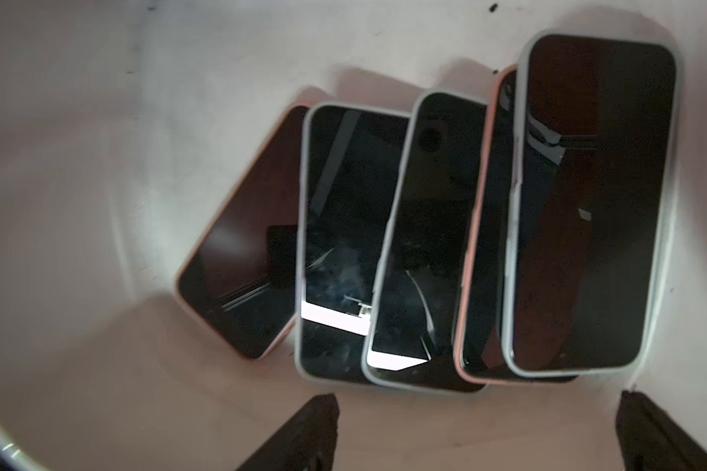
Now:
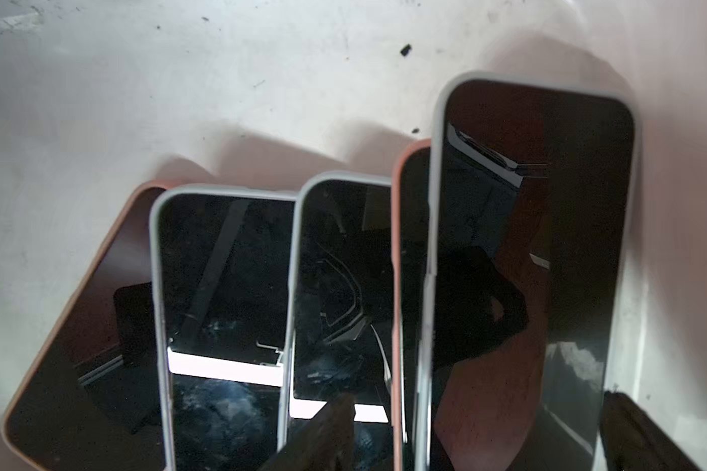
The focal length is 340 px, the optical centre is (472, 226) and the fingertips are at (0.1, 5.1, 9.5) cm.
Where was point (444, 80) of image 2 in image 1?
[522, 31]
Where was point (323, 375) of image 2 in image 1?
[414, 244]
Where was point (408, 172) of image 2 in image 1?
[502, 93]
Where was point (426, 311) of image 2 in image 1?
[513, 210]
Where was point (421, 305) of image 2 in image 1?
[507, 205]
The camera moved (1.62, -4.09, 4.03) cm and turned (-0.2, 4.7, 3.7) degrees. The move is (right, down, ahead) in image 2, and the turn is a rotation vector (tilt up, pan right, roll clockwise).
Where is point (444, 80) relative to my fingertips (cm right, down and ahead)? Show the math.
Match in image 1: (522, 31)
Lens distortion: small, but non-square pixels can throw off triangulation
Depth ≈ 13.7 cm
Right of the camera ≈ -1.2 cm
Down from the camera ≈ -5.5 cm
From the fingertips = (right, down, depth) - fingertips = (-1.2, -5.5, 13.7) - (0.1, 5.1, 9.5) = (-1.3, -10.6, 4.2) cm
Between the fingers? no
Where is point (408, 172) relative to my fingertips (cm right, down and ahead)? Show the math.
Match in image 1: (502, 93)
Lens distortion: small, but non-square pixels can throw off triangulation
Depth ≈ 12.0 cm
Right of the camera = (x - centre x) × depth / focal length = (408 - 472) × 12.0 / 340 = -2.3 cm
Down from the camera = (y - centre y) × depth / focal length = (172 - 226) × 12.0 / 340 = -1.9 cm
From the fingertips = (right, down, depth) - fingertips = (-2.3, -1.9, 12.0) - (0.1, 5.1, 9.5) = (-2.4, -7.0, 2.5) cm
Between the fingers? no
